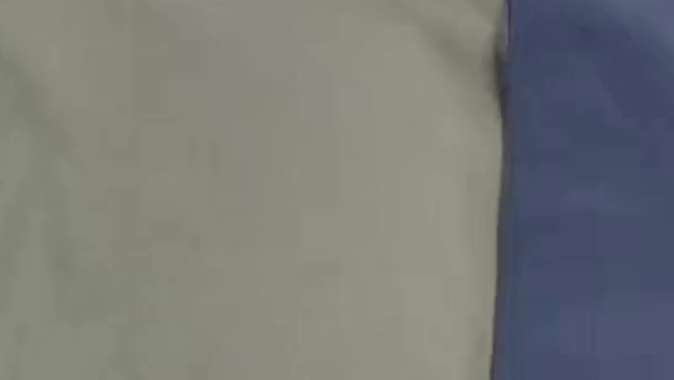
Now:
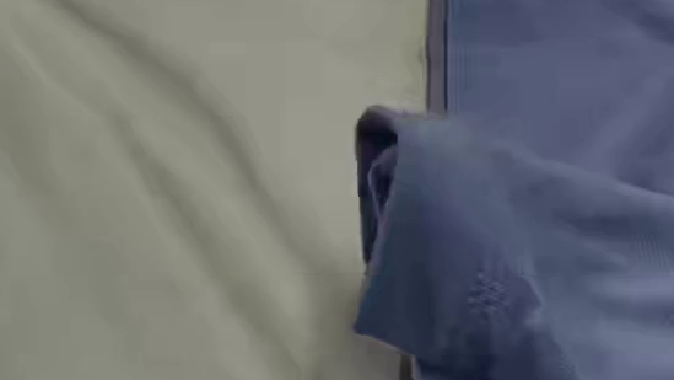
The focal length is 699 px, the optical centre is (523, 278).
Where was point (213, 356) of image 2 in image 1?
[369, 0]
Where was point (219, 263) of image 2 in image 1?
out of view
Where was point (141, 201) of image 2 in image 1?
out of view
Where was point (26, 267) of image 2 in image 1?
out of view
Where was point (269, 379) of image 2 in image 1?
[421, 9]
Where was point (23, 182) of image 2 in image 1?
out of view
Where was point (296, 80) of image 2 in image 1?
out of view
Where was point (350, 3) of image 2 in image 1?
out of view
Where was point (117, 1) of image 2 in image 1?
out of view
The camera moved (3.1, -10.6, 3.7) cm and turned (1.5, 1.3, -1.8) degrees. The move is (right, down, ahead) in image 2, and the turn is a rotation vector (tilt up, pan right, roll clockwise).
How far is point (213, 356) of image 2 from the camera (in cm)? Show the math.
In image 1: (369, 0)
Lens distortion: too large to triangulate
Depth: about 17.4 cm
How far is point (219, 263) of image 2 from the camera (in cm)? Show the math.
In image 1: out of view, so can't triangulate
Depth: about 18.9 cm
